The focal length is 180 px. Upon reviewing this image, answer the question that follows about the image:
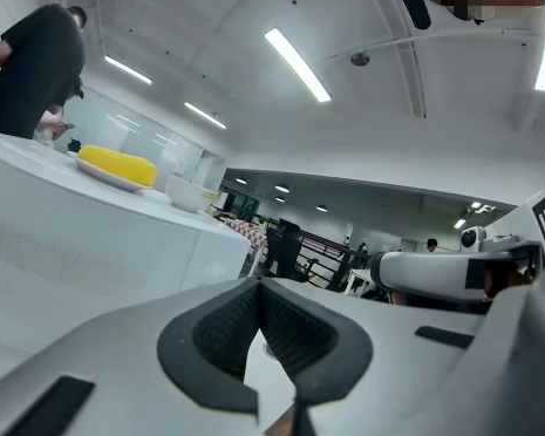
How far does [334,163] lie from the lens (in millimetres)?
3123

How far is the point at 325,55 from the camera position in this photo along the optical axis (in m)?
1.984

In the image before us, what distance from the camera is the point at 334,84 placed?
252.0 cm

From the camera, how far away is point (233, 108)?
4.471m

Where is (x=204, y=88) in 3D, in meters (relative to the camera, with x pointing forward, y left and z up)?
(3.699, 1.770, 3.395)

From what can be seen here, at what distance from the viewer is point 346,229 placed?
530.9cm

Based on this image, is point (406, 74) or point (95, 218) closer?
point (95, 218)

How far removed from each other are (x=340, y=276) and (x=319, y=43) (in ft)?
11.692

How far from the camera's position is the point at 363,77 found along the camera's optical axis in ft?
6.964

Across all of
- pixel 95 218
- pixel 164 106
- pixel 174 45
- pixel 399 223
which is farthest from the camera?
pixel 399 223

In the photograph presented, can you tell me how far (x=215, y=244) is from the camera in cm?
24.1

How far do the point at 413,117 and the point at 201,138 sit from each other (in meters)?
5.285

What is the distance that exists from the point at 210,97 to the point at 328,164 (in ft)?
12.482

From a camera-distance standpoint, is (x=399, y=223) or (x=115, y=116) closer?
(x=115, y=116)

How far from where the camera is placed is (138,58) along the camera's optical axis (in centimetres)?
258.6

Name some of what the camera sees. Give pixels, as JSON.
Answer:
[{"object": "microwave", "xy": [60, 240]}]

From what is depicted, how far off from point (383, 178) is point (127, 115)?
19.609 feet

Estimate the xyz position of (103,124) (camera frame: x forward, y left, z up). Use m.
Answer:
(2.934, 4.256, 2.232)
